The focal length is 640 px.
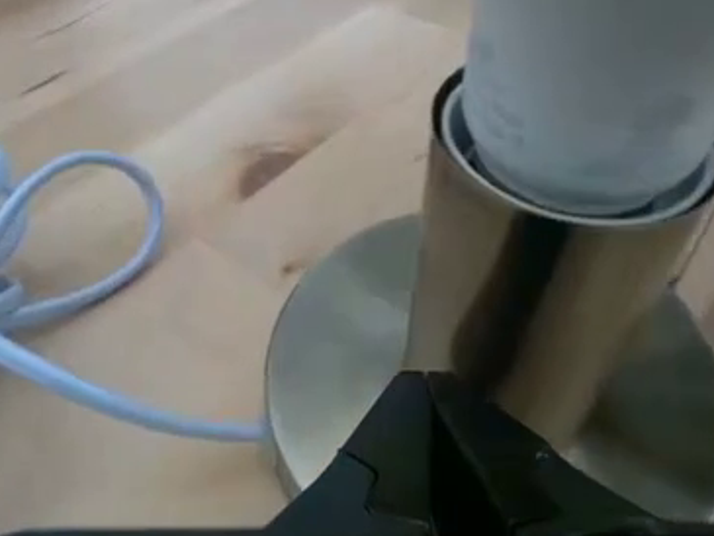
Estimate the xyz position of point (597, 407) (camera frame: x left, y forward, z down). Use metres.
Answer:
(-0.051, 0.132, 0.030)

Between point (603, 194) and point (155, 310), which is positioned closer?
point (603, 194)

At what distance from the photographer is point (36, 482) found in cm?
12.9

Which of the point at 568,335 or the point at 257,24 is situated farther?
the point at 257,24

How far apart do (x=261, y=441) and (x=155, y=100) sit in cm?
13.9

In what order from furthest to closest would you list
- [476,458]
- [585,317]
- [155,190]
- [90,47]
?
1. [90,47]
2. [155,190]
3. [585,317]
4. [476,458]

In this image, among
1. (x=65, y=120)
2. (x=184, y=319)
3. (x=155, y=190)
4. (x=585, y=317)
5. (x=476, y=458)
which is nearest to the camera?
(x=476, y=458)

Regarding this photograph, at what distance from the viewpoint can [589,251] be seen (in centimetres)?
8.9

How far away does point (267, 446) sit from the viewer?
0.133 meters

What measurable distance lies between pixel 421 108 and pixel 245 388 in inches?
4.77

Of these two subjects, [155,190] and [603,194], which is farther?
[155,190]

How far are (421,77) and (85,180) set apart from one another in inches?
4.75

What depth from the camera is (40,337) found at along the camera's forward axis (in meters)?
0.154

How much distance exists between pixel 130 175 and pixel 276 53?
0.088 meters

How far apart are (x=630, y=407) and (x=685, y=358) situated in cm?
2.0

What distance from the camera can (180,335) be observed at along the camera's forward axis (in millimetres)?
154

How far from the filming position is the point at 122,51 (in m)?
0.243

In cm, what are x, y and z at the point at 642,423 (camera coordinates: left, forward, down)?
(-6.1, 13.1, 3.3)

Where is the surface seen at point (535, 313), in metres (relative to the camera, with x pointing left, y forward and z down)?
(-0.028, 0.099, 0.007)

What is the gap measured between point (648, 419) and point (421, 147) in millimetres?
110

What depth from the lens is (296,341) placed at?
0.129 meters

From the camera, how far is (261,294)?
6.43 inches

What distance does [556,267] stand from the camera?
92mm
